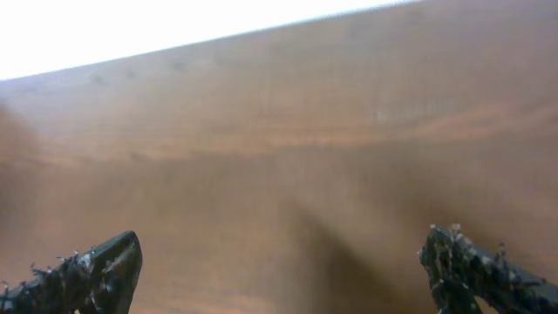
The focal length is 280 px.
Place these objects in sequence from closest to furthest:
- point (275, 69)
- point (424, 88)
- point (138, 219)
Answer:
1. point (138, 219)
2. point (424, 88)
3. point (275, 69)

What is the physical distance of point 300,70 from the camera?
0.413 metres

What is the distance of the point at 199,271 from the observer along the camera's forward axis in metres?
0.237

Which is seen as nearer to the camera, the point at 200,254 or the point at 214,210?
the point at 200,254

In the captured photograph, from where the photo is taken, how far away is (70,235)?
30.3 cm

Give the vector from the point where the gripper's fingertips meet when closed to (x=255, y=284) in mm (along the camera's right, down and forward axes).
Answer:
(-16, 65, 123)

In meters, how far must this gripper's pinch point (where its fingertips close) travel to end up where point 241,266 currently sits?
0.150

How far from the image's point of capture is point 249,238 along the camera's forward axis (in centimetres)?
24.7

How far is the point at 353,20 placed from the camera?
478 millimetres

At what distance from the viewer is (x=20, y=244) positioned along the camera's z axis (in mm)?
312

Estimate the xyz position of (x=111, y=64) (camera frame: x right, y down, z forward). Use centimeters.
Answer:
(-36.9, -20.3, 62.6)

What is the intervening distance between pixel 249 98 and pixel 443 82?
0.788 ft

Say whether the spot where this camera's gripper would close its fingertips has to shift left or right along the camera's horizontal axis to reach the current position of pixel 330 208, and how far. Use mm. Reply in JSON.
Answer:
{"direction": "right", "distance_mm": 48}

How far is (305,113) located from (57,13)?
622 millimetres

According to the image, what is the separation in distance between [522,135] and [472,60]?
0.420 ft

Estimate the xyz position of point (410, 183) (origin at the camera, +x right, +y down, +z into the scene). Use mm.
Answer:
(116, 24, 244)

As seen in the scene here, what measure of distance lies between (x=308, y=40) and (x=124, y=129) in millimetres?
324

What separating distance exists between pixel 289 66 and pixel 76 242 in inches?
13.72

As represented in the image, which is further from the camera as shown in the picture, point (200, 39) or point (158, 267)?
point (200, 39)

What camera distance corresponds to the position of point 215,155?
0.332 m

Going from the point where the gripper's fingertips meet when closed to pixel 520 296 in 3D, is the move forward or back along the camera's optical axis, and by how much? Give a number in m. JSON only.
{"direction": "back", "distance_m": 0.036}

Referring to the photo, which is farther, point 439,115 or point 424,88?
point 424,88

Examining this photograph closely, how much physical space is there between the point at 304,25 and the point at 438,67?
0.257 metres

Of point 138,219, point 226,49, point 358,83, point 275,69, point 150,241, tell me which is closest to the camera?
point 150,241

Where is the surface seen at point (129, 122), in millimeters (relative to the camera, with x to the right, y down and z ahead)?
(-226, -51, 433)

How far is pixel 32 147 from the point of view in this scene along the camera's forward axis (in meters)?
0.457

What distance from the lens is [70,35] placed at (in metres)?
0.633
